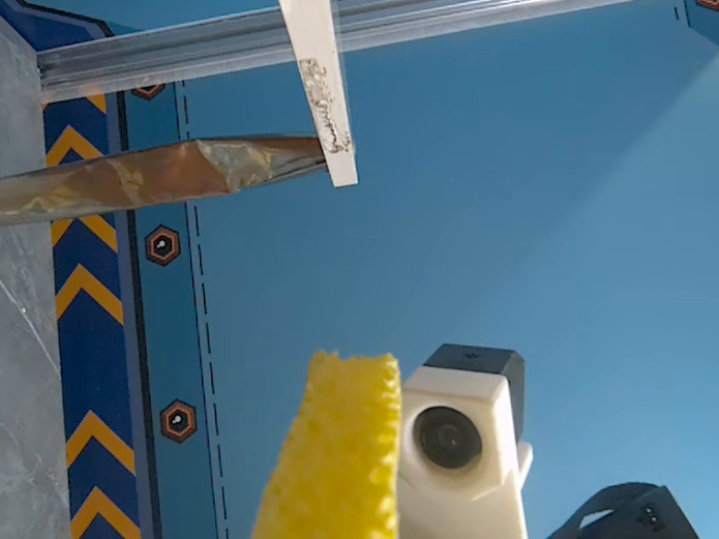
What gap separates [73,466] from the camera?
0.783 m

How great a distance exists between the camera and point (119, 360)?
803 mm

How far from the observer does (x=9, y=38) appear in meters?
0.754

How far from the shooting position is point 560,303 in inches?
31.22

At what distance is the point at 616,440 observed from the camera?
0.765m

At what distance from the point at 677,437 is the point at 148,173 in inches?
24.49

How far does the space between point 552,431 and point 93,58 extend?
2.198 feet

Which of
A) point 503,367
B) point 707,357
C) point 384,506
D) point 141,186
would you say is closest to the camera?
point 384,506

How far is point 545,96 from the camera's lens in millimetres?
833

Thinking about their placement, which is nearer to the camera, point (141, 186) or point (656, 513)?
point (656, 513)

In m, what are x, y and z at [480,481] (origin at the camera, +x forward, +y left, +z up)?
(0.209, -0.036, -0.060)

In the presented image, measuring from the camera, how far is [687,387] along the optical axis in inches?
30.33

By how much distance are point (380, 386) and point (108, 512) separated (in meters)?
0.758

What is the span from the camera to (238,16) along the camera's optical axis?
2.733 ft

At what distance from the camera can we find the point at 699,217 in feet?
2.626

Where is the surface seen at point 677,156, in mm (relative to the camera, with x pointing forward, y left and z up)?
(813, -354, 116)

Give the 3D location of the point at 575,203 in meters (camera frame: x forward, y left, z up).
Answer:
(0.811, -0.242, 0.068)

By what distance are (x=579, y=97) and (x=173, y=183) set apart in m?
0.564

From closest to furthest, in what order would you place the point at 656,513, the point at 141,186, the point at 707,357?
1. the point at 656,513
2. the point at 141,186
3. the point at 707,357

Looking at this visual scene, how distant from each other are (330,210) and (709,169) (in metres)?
0.427

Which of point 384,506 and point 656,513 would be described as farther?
point 656,513

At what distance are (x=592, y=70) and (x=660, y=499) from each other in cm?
64.7

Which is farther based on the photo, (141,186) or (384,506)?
(141,186)
